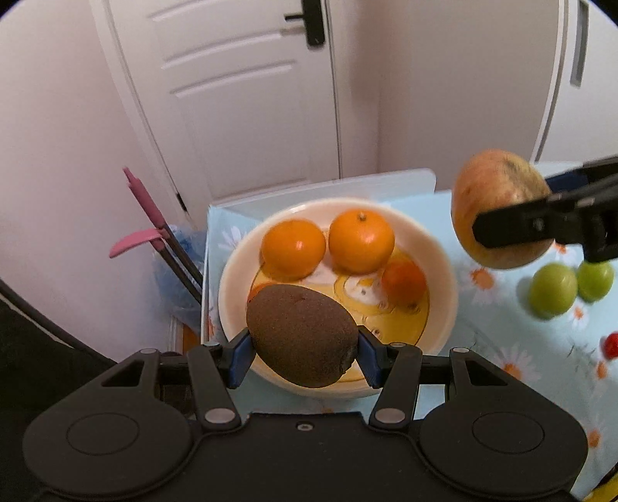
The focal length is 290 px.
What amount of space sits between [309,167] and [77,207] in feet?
3.154

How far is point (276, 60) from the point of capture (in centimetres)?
85.0

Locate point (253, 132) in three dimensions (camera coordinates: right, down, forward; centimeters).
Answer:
(-21.4, -55.4, 107.1)

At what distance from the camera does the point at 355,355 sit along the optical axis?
13.3cm

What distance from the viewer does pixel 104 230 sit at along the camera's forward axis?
2.334 ft

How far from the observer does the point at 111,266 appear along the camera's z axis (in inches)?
28.86

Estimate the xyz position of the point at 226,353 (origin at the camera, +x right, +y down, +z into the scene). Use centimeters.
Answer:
(-3.2, 3.4, 11.1)

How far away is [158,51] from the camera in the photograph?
71.2cm

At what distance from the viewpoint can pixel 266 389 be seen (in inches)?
8.44

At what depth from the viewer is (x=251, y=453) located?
50 millimetres

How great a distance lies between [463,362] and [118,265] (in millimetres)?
941

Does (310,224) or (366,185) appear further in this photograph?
(366,185)

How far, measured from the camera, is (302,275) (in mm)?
261

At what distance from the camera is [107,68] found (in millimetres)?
669

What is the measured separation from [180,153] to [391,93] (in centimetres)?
88.0

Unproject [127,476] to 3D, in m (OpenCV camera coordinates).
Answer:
(-0.034, 0.039, 0.036)

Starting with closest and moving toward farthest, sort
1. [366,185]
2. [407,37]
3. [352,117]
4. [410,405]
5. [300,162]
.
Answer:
1. [410,405]
2. [366,185]
3. [407,37]
4. [352,117]
5. [300,162]

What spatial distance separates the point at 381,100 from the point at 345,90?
156 mm

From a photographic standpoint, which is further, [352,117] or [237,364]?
[352,117]

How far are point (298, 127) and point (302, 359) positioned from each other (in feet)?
3.752

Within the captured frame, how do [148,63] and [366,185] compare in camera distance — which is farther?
[148,63]

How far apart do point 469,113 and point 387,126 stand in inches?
22.06

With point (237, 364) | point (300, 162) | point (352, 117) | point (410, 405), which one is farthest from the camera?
point (300, 162)
